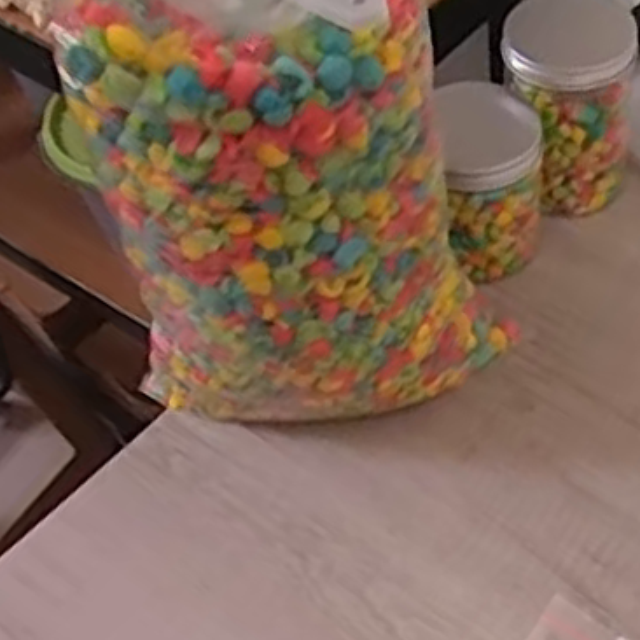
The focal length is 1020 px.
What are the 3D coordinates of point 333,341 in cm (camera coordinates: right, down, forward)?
(0.8, 1.2, 55.8)

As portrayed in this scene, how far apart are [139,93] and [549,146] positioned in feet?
1.190

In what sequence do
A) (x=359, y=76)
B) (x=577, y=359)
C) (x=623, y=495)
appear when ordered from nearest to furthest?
(x=359, y=76), (x=623, y=495), (x=577, y=359)

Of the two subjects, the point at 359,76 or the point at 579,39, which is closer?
the point at 359,76

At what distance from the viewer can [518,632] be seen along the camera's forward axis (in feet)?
1.821

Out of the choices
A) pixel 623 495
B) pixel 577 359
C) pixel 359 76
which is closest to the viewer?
pixel 359 76

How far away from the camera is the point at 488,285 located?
2.379ft

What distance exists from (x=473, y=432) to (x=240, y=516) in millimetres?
155

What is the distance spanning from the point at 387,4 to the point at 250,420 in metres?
0.310

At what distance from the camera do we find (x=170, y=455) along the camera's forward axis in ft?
2.189

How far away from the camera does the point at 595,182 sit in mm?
749

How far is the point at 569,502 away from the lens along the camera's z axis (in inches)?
23.80

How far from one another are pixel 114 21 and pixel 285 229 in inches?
4.45

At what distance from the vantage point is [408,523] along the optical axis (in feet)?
2.005

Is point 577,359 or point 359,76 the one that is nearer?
point 359,76

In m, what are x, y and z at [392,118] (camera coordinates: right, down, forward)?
(0.034, -0.090, 0.471)

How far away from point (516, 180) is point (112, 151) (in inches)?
11.55

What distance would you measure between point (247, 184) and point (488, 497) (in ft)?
0.853

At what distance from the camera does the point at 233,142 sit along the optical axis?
0.447 meters

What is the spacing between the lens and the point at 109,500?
0.653m

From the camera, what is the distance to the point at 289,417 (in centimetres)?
63.9

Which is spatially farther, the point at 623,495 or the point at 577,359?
the point at 577,359

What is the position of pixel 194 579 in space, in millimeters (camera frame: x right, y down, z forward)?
(-73, 154, 611)
